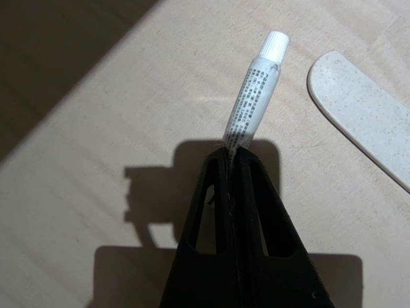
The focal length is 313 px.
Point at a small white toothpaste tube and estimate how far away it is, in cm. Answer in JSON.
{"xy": [253, 94], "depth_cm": 12.0}
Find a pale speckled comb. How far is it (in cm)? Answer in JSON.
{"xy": [406, 145], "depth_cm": 12.2}
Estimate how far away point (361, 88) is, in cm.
12.3
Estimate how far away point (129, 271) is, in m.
0.129
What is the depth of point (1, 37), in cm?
13.3
